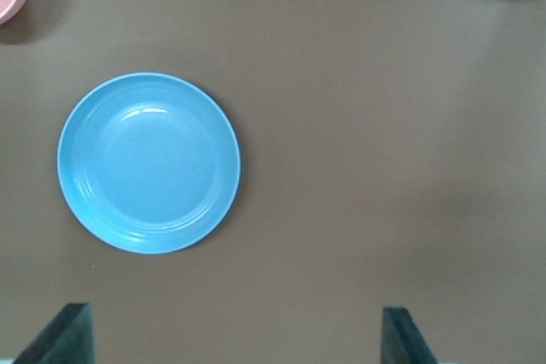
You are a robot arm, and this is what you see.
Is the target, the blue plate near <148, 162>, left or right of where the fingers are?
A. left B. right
A
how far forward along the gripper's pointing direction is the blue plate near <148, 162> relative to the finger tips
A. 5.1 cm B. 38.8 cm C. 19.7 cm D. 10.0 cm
B
